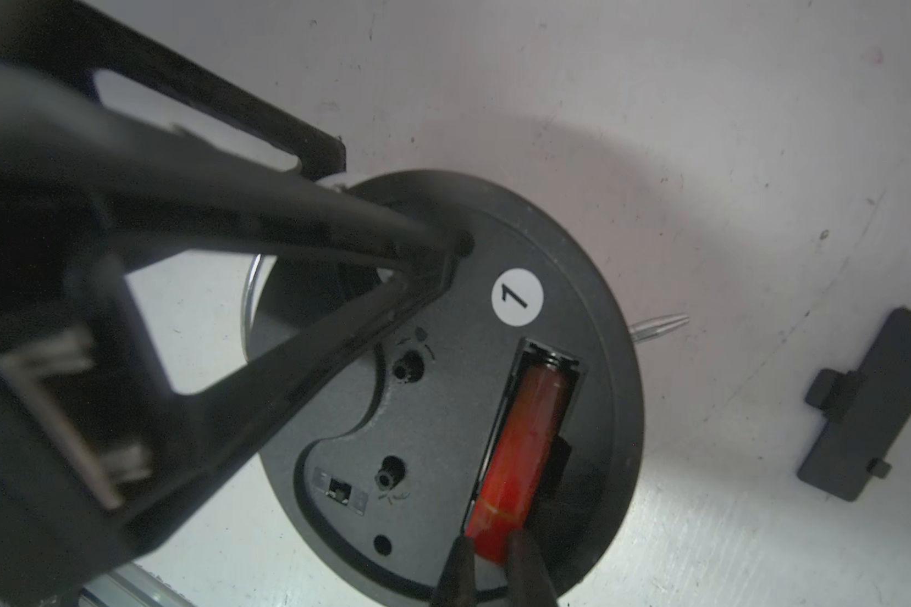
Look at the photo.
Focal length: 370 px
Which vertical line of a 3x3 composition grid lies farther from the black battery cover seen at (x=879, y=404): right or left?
left
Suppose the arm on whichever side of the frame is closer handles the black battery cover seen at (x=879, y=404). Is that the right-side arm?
yes
